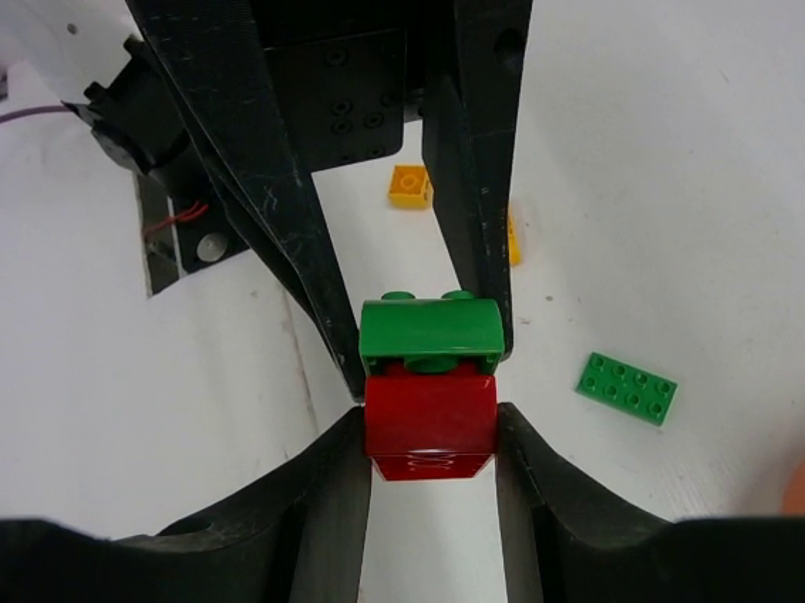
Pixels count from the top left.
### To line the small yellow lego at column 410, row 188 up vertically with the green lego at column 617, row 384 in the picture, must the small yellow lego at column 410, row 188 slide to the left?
No

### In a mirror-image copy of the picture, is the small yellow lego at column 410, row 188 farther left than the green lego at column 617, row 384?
No

